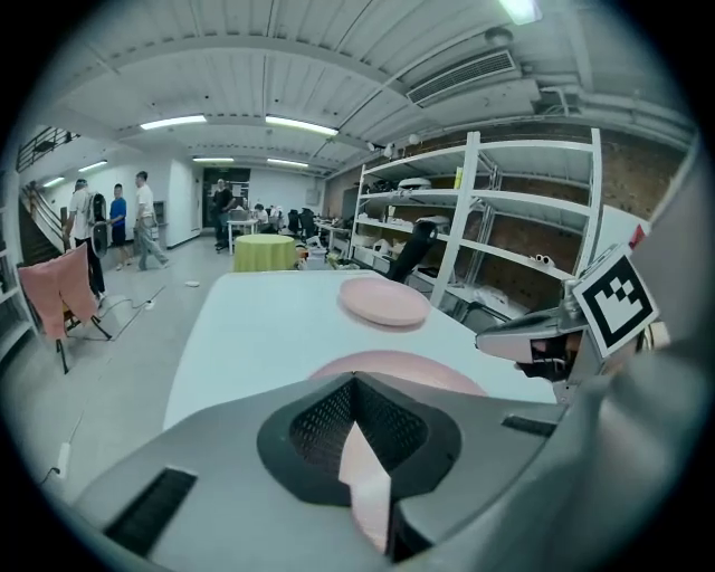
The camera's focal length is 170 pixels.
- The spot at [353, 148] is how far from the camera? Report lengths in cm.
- 365 centimeters.
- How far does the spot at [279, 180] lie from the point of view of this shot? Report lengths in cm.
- 520 centimeters.
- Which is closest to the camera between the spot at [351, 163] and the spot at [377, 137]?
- The spot at [377, 137].
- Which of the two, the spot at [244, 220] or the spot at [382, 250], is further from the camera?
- The spot at [244, 220].
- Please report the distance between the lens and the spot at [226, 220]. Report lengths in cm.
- 344 centimeters.
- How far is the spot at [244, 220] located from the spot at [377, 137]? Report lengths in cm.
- 341 centimeters.
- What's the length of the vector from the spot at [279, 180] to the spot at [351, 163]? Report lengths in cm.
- 276 centimeters.
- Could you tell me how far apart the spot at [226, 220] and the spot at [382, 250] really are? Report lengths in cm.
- 392 centimeters.
